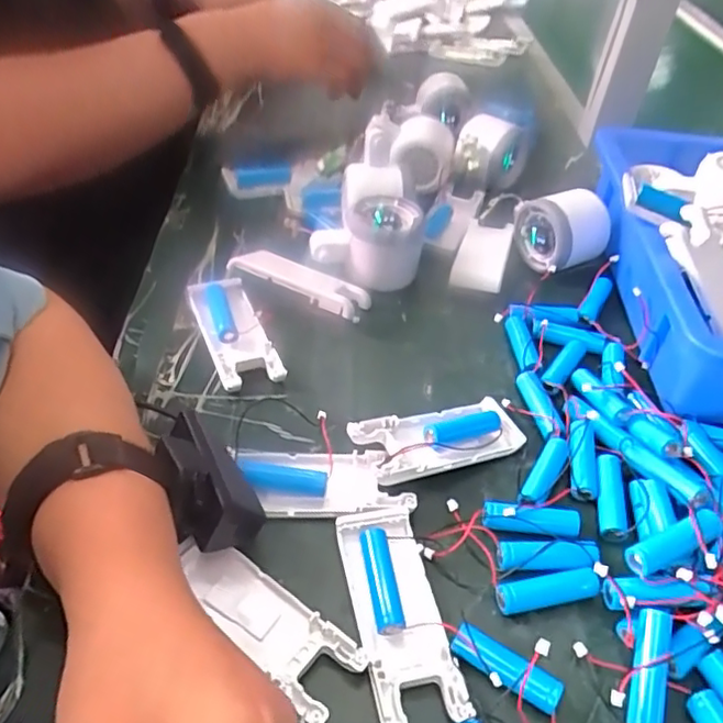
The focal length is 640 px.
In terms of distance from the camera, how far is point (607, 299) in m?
0.502

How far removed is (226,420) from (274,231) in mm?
192

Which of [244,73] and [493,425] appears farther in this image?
[244,73]

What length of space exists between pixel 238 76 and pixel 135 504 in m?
0.639

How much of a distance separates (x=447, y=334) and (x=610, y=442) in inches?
5.22

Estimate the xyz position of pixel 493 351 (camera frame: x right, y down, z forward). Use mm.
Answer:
(92, -7, 443)

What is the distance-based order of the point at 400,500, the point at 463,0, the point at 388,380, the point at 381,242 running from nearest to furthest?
1. the point at 400,500
2. the point at 388,380
3. the point at 381,242
4. the point at 463,0

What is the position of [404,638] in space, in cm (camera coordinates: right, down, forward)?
(2.0, 13.0, 29.8)

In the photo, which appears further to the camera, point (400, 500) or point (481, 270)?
point (481, 270)

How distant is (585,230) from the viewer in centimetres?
51.3

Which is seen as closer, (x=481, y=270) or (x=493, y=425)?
(x=493, y=425)

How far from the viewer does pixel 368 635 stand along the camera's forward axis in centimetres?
30.0

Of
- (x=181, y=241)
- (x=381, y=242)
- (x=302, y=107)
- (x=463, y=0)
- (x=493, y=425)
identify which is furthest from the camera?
(x=463, y=0)

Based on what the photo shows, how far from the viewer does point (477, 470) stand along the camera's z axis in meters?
0.372

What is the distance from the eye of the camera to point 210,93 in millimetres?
582

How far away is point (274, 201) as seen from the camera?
0.554 metres

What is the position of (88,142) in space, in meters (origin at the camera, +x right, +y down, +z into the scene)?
(-0.233, -0.187, 0.543)

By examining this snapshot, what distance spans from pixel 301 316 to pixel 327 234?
70 mm

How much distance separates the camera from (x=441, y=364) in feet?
1.441

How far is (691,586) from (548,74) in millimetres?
707

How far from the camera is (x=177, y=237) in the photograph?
532 mm

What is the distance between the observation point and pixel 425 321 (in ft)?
1.536
